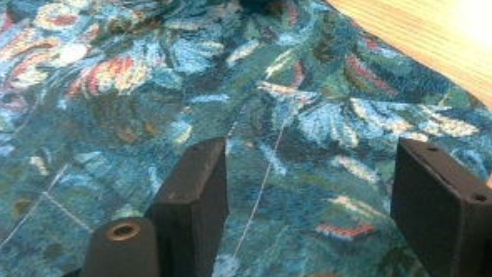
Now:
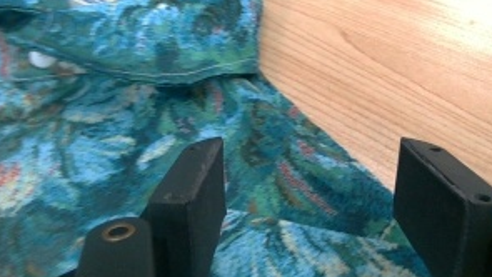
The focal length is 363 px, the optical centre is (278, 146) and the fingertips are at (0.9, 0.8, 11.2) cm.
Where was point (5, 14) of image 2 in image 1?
out of view
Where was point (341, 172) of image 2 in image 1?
[400, 60]
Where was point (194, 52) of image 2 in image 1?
out of view
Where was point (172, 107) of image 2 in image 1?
[255, 19]
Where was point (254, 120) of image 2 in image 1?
[325, 26]
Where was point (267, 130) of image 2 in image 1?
[337, 32]
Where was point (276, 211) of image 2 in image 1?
[346, 92]
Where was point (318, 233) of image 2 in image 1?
[383, 105]
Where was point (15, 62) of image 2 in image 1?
out of view
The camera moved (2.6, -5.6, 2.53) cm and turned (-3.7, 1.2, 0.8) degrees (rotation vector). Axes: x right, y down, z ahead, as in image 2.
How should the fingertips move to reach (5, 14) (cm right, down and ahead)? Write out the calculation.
Same point in image 1: out of view, so can't triangulate
Depth: about 16.4 cm
Right of the camera: about -12.5 cm
Down from the camera: about -6.0 cm
From the fingertips = (right, down, depth) - fingertips = (-12.5, -6.0, 16.4) - (0.9, 0.8, 11.2) = (-13.4, -6.8, 5.2) cm
Would the fingertips close on that exact spot? no
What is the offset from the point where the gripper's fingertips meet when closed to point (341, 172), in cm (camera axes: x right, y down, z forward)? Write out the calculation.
Same point in image 1: (400, 60)
Lens distortion: small
With the camera's turn undone = (400, 60) rotated by (3.7, -1.2, -0.8) degrees = (392, 34)
Disparity in y = 34 - 172 = -138 px
Pixels from centre = 34 - 146 = -112 px
Depth = (focal length * move down - pixels from centre * move ahead) / disparity = (363 * (-5.6) - (-112) * 2.53) / (-138) = (-2032.8 - (-283.36)) / (-138) = -1749.44 / (-138) = 12.7 cm
Right of the camera = (x - centre x) * depth / focal length = (341 - 278) * 12.7 / 363 = 2.2 cm
Down from the camera = (y - centre y) * depth / focal length = (172 - 146) * 12.7 / 363 = 0.9 cm
From the fingertips = (right, down, depth) - fingertips = (2.2, 0.9, 12.7) - (0.9, 0.8, 11.2) = (1.3, 0.1, 1.5) cm
Would the fingertips close on that exact spot? maybe
